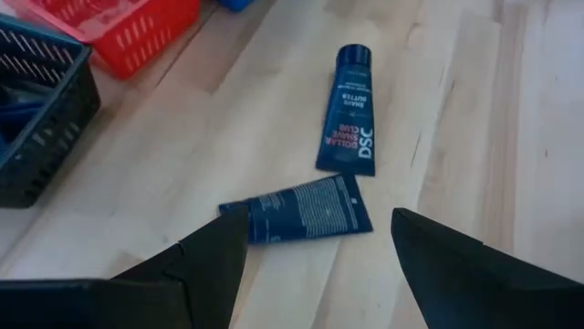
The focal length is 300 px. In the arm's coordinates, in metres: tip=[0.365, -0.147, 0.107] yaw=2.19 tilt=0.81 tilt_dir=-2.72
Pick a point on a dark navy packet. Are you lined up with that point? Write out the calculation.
Dark navy packet: at (313, 210)
Going straight down, the gripper lands at: (281, 256)
Gap right in the image ~ 0.018 m
Gap up in the image ~ 0.027 m
Image right, in the arm's axes = (cos(yaw), sin(yaw)) = (cos(2.19), sin(2.19)) = (-0.580, 0.814)
Image up, in the arm's axes = (-sin(yaw), cos(yaw)) = (-0.814, -0.580)
Move = gap right * image right + gap up * image up = 0.018 * (-0.580, 0.814) + 0.027 * (-0.814, -0.580) = (-0.032, -0.001) m
Goal = tip + move = (0.365, -0.147) + (-0.032, -0.001) = (0.333, -0.148) m
Distance to move = sqrt((-0.032)**2 + (-0.001)**2) = 0.032 m
Lined up (within 0.02 m)? 0.032 >= 0.02, so no
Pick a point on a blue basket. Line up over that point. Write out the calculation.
Blue basket: at (43, 58)
Going straight down, the gripper lands at: (281, 256)
Gap right in the image ~ -0.166 m
Gap up in the image ~ 0.118 m
Image right, in the arm's axes = (cos(yaw), sin(yaw)) = (cos(2.19), sin(2.19)) = (-0.580, 0.814)
Image up, in the arm's axes = (-sin(yaw), cos(yaw)) = (-0.814, -0.580)
Move = gap right * image right + gap up * image up = -0.166 * (-0.580, 0.814) + 0.118 * (-0.814, -0.580) = (0.000, -0.204) m
Goal = tip + move = (0.365, -0.147) + (0.000, -0.204) = (0.365, -0.351) m
Distance to move = sqrt(0.000**2 + (-0.204)**2) = 0.204 m
Lined up to begin with (within 0.02 m)? 0.204 >= 0.02, so no
